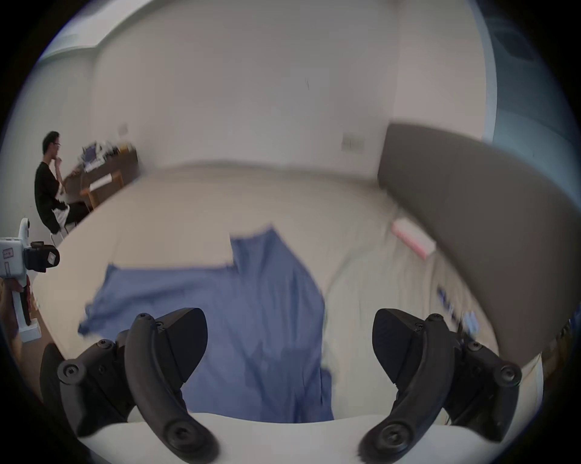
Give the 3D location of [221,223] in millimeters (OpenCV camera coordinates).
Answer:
(-260, -32, 614)

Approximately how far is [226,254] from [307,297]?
0.27m

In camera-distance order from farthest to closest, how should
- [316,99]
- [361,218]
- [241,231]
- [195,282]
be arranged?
[316,99] → [361,218] → [241,231] → [195,282]

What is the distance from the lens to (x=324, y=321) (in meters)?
0.34

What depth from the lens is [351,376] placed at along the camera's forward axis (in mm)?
240

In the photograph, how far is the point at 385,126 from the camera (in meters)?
1.03

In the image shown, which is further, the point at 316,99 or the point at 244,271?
the point at 316,99

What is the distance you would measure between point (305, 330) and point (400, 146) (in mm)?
1168

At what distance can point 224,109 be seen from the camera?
1.01 meters

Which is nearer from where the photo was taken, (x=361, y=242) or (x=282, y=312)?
(x=282, y=312)

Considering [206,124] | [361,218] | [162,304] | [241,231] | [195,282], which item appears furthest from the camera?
[206,124]

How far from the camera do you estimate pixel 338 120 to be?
1.05 meters

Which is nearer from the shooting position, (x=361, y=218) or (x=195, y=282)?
(x=195, y=282)

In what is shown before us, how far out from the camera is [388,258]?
0.53 metres

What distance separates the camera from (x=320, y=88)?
3.004 ft

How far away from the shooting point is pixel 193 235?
1.778 ft

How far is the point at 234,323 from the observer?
324 mm

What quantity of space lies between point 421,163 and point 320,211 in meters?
0.63

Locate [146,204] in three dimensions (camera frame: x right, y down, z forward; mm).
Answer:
(-786, -154, 709)

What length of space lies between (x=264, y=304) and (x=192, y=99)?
151.2 cm

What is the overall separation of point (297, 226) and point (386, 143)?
1026 mm

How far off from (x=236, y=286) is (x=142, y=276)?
0.30 metres

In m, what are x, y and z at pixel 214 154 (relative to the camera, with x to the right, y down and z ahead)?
(-0.621, -0.634, 1.216)
